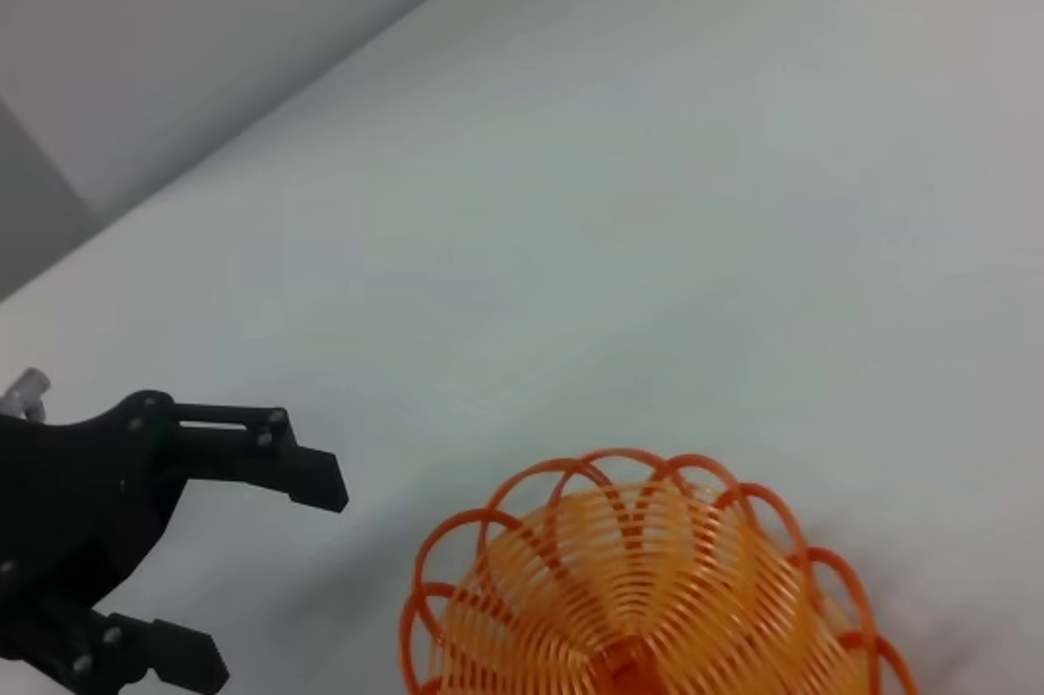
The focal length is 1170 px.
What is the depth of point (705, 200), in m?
0.50
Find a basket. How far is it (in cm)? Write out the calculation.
Location: (633, 649)
Opposite edges: (406, 686), (881, 637)
Apparent span = sqrt((881 - 406)^2 + (686 - 637)^2) = 478 px
Actual span ≈ 12.7 cm
Depth = focal length * actual span / apparent span = 1170 * 12.7 / 478 = 31.1 cm
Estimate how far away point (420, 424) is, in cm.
47.5
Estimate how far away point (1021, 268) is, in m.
0.40
